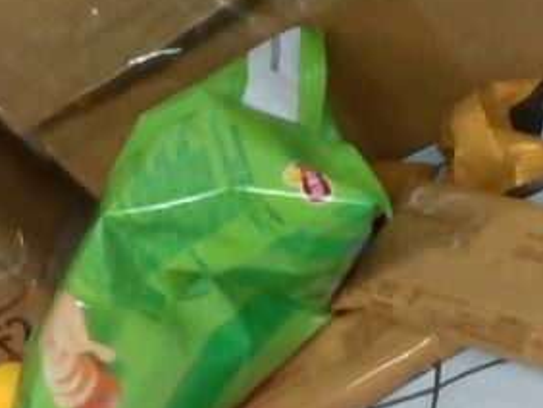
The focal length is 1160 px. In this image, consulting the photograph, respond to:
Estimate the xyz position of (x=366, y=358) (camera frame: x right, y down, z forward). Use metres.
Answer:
(0.033, 0.054, 0.405)

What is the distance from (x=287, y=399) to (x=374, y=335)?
1.52 inches

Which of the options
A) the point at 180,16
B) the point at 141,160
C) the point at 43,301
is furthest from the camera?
the point at 43,301

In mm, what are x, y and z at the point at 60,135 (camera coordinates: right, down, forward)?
(-88, -29, 492)

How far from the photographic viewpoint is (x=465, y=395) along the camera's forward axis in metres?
0.383

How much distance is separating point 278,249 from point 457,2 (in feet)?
0.434

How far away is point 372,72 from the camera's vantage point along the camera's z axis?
45.7 cm

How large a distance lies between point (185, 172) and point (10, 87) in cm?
14.2

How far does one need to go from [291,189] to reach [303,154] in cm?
1.5

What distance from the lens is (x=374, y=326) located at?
0.408m

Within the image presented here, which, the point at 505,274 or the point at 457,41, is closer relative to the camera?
the point at 505,274

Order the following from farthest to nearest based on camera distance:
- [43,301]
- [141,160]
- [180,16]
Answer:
[43,301]
[180,16]
[141,160]

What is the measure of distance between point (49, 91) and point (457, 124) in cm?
16.5

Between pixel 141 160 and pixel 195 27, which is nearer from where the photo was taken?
pixel 141 160

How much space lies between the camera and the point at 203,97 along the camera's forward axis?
37.0 cm

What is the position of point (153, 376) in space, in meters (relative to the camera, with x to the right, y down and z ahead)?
(-0.039, 0.057, 0.387)

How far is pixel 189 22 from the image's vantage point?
0.442 m

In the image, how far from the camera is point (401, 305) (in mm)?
387

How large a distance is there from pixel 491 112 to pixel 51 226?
0.222 m

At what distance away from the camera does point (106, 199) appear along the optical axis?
0.376 m

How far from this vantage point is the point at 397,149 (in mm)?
488

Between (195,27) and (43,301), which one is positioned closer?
(195,27)

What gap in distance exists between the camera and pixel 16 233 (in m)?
0.523
